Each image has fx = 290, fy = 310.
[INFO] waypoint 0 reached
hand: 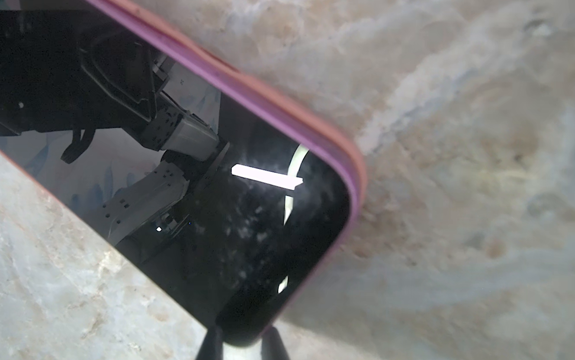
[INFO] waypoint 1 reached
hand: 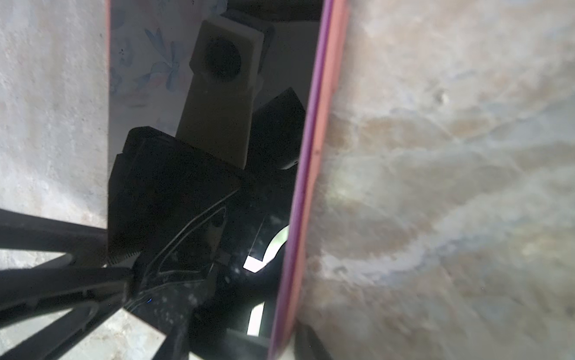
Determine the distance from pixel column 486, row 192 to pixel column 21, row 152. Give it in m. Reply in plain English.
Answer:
0.201 m
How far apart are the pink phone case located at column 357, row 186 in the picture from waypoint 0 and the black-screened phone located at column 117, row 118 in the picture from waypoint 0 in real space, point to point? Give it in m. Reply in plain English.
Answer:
Straight line: 0.077 m.
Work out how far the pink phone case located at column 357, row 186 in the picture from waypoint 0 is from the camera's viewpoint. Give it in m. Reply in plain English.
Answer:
The depth is 0.081 m.
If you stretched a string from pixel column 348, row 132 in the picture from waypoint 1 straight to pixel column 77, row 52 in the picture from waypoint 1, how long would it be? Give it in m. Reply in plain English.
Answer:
~0.114 m
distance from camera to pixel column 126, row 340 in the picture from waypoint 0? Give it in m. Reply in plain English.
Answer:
Around 0.136 m.
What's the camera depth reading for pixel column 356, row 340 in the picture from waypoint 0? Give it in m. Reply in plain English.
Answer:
Looks like 0.101 m.
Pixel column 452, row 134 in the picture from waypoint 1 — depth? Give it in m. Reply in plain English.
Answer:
Approximately 0.074 m.
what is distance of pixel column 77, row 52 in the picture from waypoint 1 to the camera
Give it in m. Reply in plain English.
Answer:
0.110 m, roughly.
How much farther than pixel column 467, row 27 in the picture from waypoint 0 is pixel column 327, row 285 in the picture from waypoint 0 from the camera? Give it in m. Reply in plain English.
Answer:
0.029 m more distance.
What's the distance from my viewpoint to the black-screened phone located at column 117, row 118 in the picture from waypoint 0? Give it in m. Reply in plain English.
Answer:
0.088 m from the camera.
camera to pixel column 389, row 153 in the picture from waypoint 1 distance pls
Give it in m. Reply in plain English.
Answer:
0.079 m, roughly.
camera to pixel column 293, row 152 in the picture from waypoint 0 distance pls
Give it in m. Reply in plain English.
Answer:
0.081 m from the camera.
